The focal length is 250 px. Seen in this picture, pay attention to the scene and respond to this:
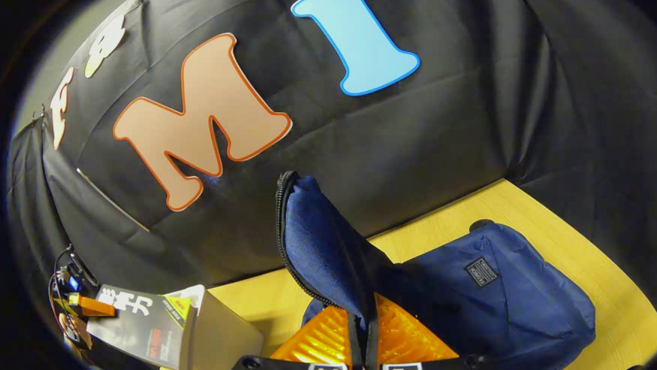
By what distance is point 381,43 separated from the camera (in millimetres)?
349

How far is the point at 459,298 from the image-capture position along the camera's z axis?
0.763 feet

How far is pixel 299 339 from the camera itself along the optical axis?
0.084 meters

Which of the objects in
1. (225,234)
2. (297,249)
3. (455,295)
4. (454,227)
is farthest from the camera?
(225,234)

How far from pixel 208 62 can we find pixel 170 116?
5.61 inches

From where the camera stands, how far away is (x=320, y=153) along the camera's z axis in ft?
1.471

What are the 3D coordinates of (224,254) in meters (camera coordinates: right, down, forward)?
(-0.287, 0.206, 0.586)

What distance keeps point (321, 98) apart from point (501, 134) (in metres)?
0.390

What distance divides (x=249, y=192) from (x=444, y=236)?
415mm

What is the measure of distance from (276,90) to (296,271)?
0.373 m

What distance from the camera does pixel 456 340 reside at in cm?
18.4

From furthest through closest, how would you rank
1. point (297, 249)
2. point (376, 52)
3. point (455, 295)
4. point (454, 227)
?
point (454, 227) → point (376, 52) → point (455, 295) → point (297, 249)

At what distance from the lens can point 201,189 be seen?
0.480m

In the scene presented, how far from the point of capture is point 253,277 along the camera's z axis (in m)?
0.648

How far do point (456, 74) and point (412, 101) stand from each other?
11.1cm

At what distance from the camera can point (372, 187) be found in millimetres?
482

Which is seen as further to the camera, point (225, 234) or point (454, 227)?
point (225, 234)

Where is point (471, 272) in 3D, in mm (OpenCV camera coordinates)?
(186, 131, 257)

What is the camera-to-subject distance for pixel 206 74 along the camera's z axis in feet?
1.220

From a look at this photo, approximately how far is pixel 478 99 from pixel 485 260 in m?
0.349

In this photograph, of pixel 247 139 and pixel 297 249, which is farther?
pixel 247 139

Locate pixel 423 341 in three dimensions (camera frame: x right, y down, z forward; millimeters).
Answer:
(37, 75, 75)

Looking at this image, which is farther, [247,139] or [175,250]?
[175,250]
